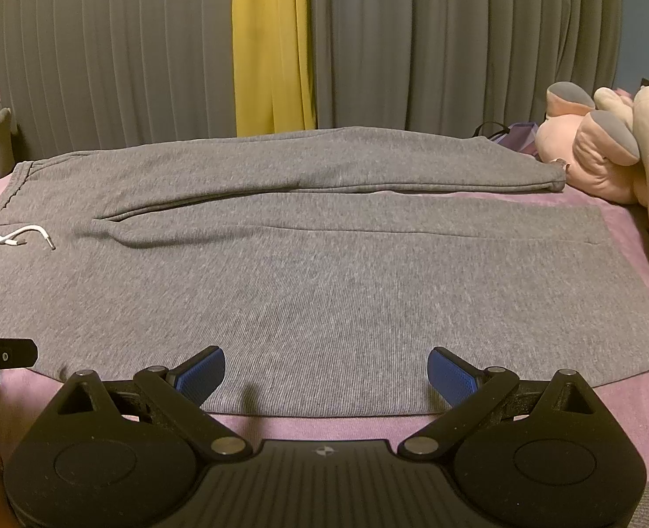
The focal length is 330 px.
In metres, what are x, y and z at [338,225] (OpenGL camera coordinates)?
(0.015, 0.040, -0.342)

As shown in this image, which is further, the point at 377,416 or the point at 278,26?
the point at 278,26

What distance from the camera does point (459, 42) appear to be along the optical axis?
95.4cm

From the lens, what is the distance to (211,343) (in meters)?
0.231

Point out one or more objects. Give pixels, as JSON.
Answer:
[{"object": "pink stuffed toy", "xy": [602, 151]}]

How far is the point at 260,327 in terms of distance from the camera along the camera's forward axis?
24.4cm

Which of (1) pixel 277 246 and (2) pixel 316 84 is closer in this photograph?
(1) pixel 277 246

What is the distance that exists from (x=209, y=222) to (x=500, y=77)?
125.0cm

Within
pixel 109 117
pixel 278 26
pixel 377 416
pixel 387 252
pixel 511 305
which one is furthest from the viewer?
pixel 109 117

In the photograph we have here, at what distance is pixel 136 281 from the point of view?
28.4cm

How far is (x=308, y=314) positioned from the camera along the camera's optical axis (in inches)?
9.98

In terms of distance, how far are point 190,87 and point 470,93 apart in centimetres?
107.3

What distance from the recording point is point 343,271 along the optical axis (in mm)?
292

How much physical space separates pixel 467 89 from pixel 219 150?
1.038 meters

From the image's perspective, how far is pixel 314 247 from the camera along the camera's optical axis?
319 millimetres

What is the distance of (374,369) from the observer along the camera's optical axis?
212mm

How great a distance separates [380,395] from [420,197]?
253mm

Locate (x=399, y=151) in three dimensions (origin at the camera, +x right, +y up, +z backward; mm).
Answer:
(114, 171, -475)
